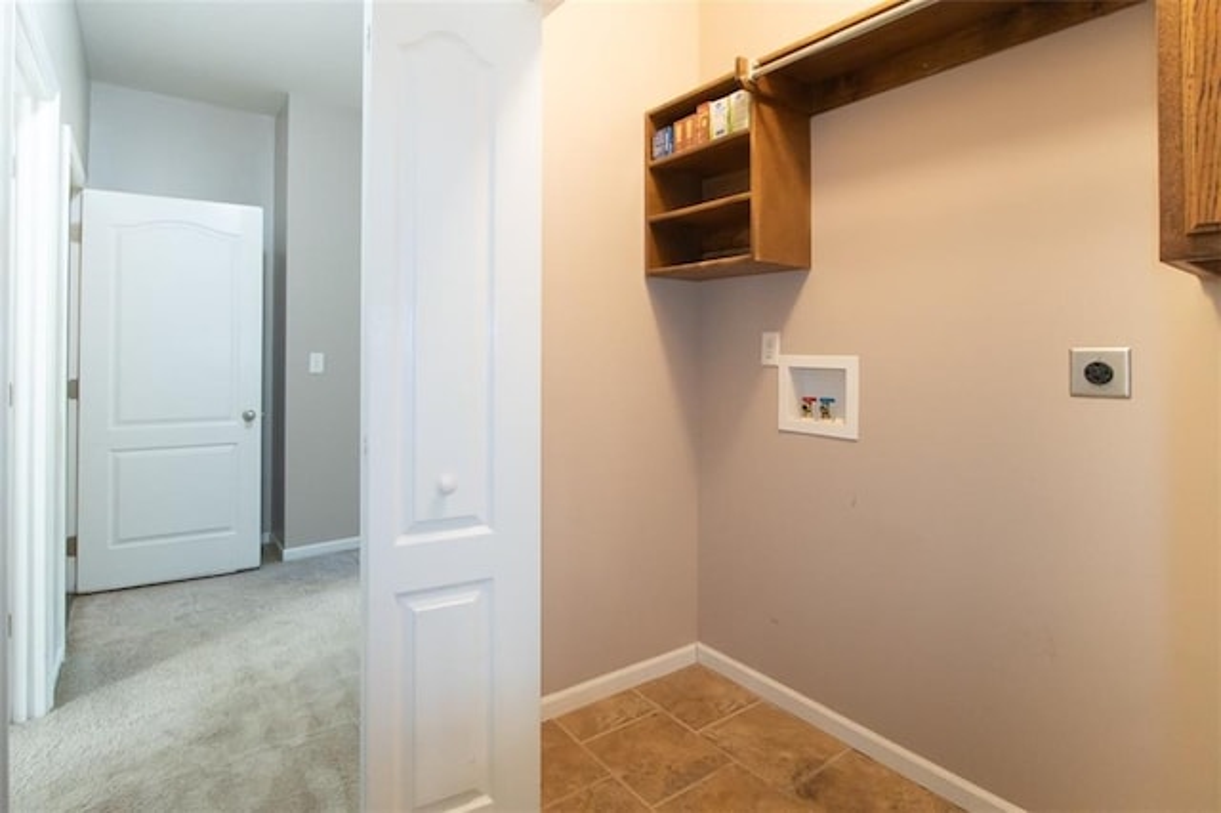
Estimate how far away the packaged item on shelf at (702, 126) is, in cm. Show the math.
Edge pixels: (701, 103), (702, 144)
Real span ≈ 13.4 cm
Span in the image = √((702 - 701)² + (144 - 103)²) = 41 px
Focal length ≈ 660 px
Distance from the camera = focal length · real span / span in the image = 660 · 13.4 / 41 = 215.7 cm
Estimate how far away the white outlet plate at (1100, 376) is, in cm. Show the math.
Edge pixels: (1070, 373), (1130, 373)
Real span ≈ 13.9 cm
Span in the image = 1130 - 1070 = 60 px
Distance from the camera = focal length · real span / span in the image = 660 · 13.9 / 60 = 152.9 cm
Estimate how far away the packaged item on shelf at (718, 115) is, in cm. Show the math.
Edge pixels: (718, 99), (719, 137)
Real span ≈ 12.1 cm
Span in the image = √((719 - 718)² + (137 - 99)²) = 38 px
Distance from the camera = focal length · real span / span in the image = 660 · 12.1 / 38 = 210.2 cm
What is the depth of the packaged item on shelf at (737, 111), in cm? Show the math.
Edge pixels: (739, 90), (739, 131)
Real span ≈ 12.6 cm
Span in the image = 131 - 90 = 41 px
Distance from the camera = focal length · real span / span in the image = 660 · 12.6 / 41 = 202.8 cm
